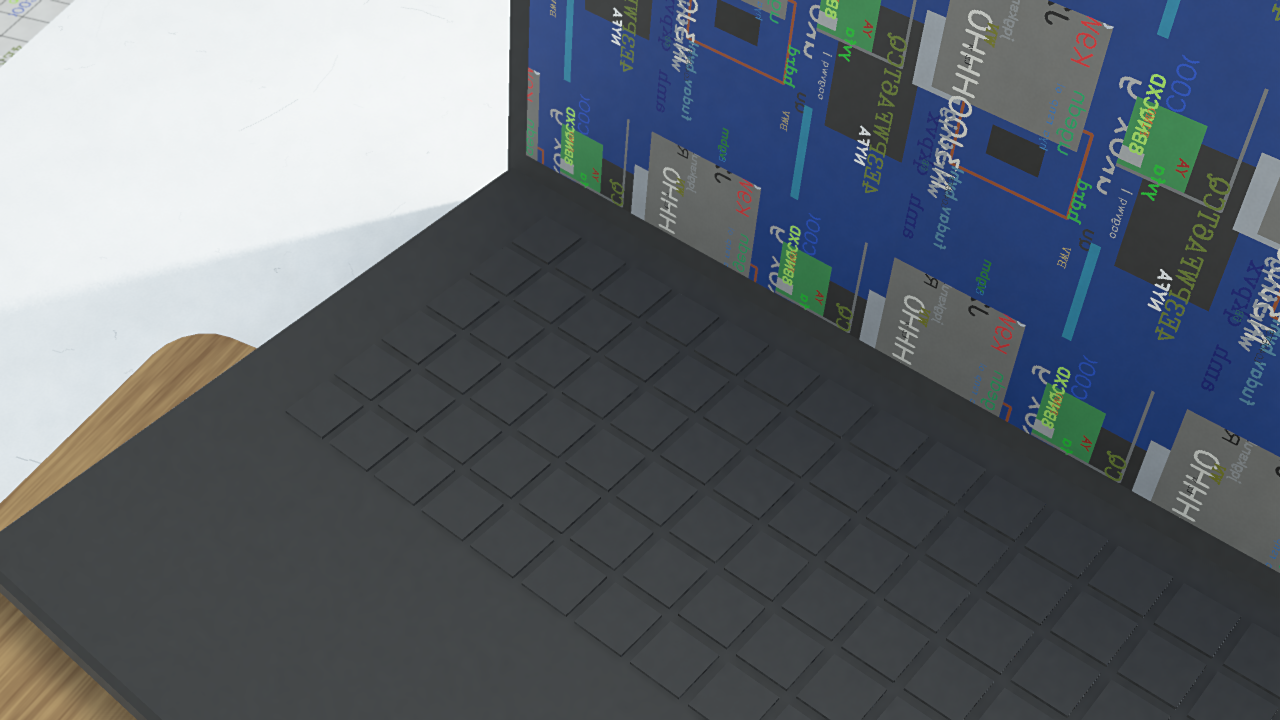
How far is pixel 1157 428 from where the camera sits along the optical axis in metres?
0.406

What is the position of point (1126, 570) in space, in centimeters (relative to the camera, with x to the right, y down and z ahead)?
(12.8, 5.5, 41.2)

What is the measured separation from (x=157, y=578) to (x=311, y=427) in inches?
2.44

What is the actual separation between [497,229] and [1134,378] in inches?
8.26

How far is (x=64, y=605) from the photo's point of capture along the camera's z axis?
16.24 inches

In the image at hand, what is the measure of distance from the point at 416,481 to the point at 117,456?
8.7cm

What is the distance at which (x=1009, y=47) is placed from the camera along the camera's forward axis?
38.2 cm

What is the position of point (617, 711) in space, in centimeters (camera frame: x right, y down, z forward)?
(-0.6, 8.7, 38.7)

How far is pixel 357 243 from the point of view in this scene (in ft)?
1.733

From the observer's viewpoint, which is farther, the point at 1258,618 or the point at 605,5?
the point at 605,5

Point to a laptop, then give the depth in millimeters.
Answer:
(751, 397), 457 millimeters

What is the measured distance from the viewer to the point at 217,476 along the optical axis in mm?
442

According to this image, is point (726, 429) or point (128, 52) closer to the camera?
point (726, 429)

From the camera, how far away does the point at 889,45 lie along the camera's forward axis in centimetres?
40.5

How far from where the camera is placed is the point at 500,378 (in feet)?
1.524

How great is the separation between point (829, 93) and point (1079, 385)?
103 mm

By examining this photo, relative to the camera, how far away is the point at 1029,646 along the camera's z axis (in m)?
0.398

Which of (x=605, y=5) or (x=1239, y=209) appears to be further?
(x=605, y=5)
